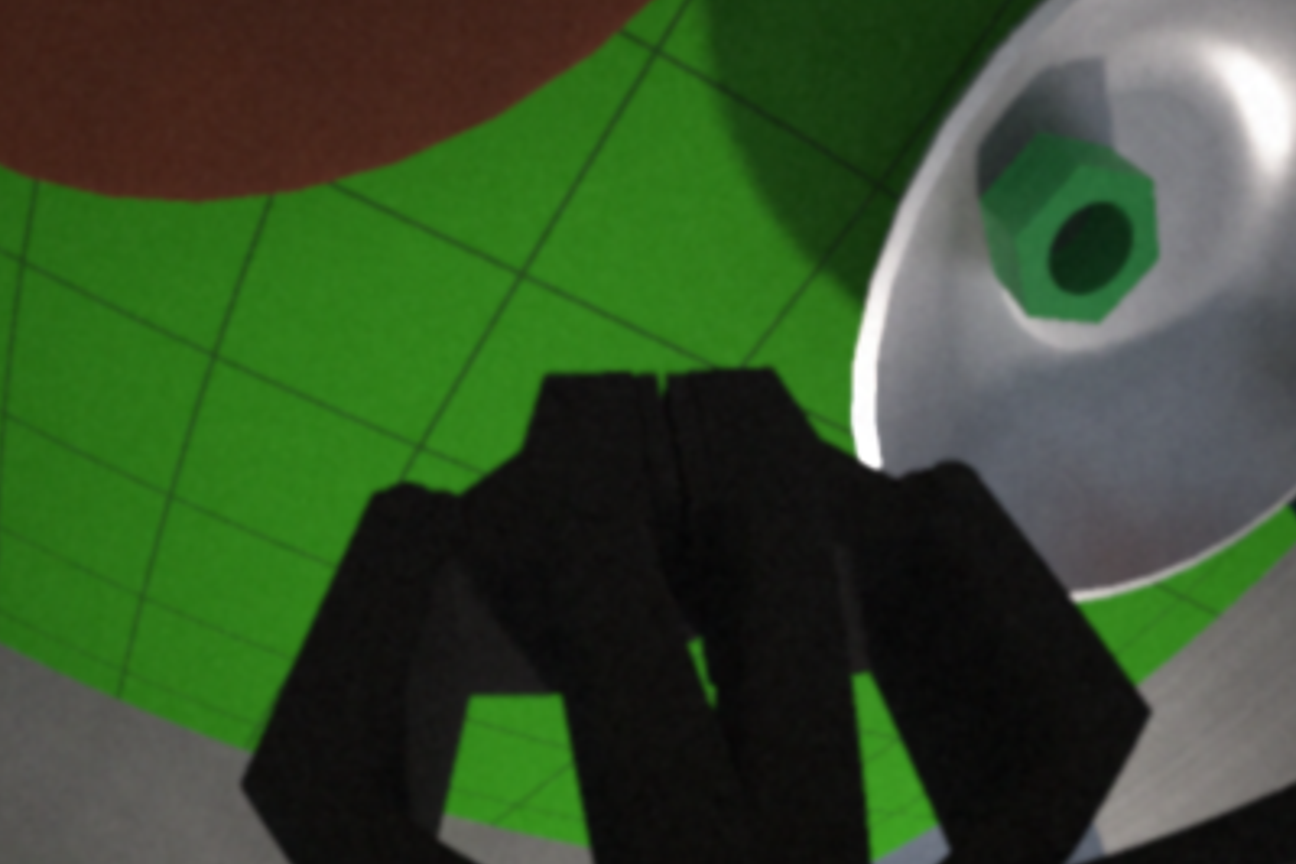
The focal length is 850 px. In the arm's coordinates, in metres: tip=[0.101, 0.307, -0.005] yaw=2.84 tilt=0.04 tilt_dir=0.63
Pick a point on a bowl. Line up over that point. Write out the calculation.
Bowl: at (1258, 222)
Spot straight below the gripper: (620, 174)
Offset right in the picture ≈ 0.152 m
Offset up in the picture ≈ -0.004 m
Picture right, in the arm's axes = (cos(yaw), sin(yaw)) = (cos(2.84), sin(2.84)) = (-0.955, 0.297)
Picture up, in the arm's axes = (-sin(yaw), cos(yaw)) = (-0.297, -0.955)
Move = offset right × picture right + offset up × picture up = 0.152 × (-0.955, 0.297) + (-0.004) × (-0.297, -0.955) = (-0.144, 0.049) m
New position = tip + move = (0.101, 0.307) + (-0.144, 0.049) = (-0.043, 0.356) m
Length of the move = √((-0.144)² + 0.049²) = 0.152 m
Already lined up (within 0.02 m)? 0.152 ≥ 0.02, so no
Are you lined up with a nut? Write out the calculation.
Nut: at (1099, 245)
Spot straight below the gripper: (620, 174)
Offset right in the picture ≈ 0.099 m
Offset up in the picture ≈ -0.008 m
Picture right, in the arm's axes = (cos(yaw), sin(yaw)) = (cos(2.84), sin(2.84)) = (-0.955, 0.297)
Picture up, in the arm's axes = (-sin(yaw), cos(yaw)) = (-0.297, -0.955)
Move = offset right × picture right + offset up × picture up = 0.099 × (-0.955, 0.297) + (-0.008) × (-0.297, -0.955) = (-0.092, 0.037) m
New position = tip + move = (0.101, 0.307) + (-0.092, 0.037) = (0.009, 0.344) m
Length of the move = √((-0.092)² + 0.037²) = 0.099 m
Lined up (within 0.02 m)? 0.099 ≥ 0.02, so no
